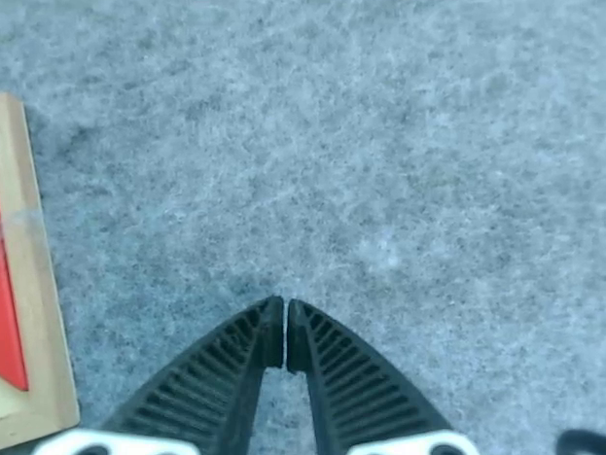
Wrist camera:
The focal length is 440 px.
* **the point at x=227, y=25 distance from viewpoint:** 16 cm
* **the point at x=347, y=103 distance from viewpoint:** 15 cm
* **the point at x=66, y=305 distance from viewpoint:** 15 cm
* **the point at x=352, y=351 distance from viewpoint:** 10 cm
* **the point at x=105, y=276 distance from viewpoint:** 15 cm
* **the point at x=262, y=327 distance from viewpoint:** 11 cm
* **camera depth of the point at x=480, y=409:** 13 cm
